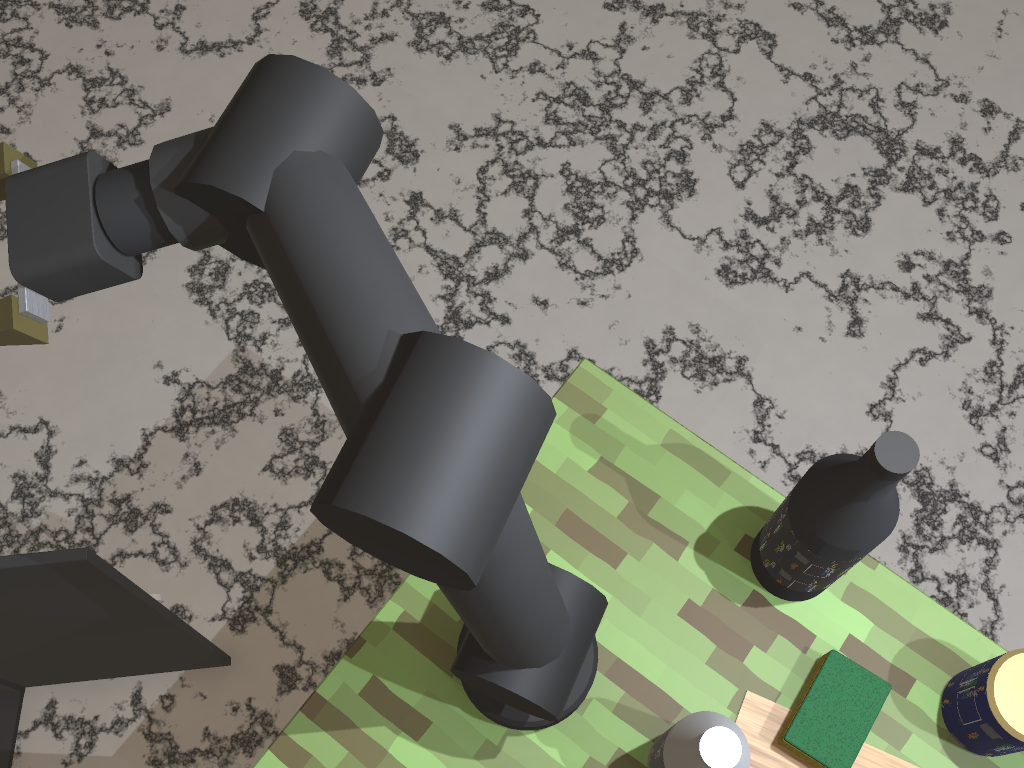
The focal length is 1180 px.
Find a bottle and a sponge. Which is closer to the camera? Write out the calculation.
Bottle: pixel (832, 518), depth ≈ 86.1 cm
Sponge: pixel (834, 712), depth ≈ 97.8 cm
Depths: 86.1 < 97.8
Answer: bottle
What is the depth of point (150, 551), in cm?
201.3
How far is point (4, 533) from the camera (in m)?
2.022
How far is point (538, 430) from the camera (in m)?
0.590
